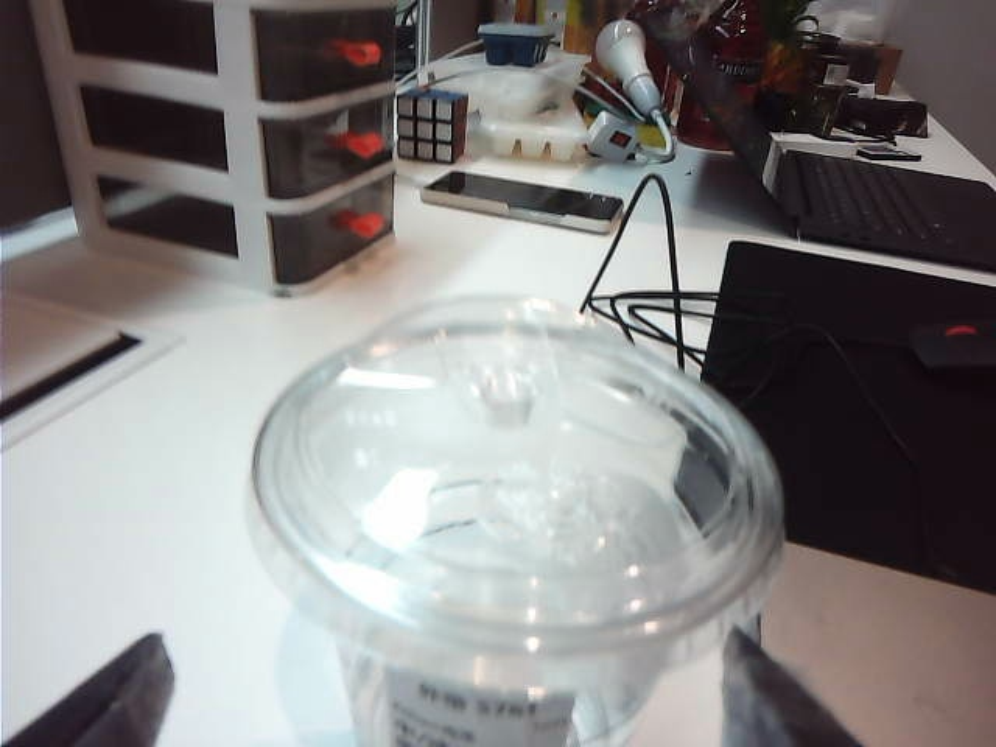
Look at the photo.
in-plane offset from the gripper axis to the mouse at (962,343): Right: 9.9 inches and down: 3.6 inches
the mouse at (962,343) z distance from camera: 15.1 inches
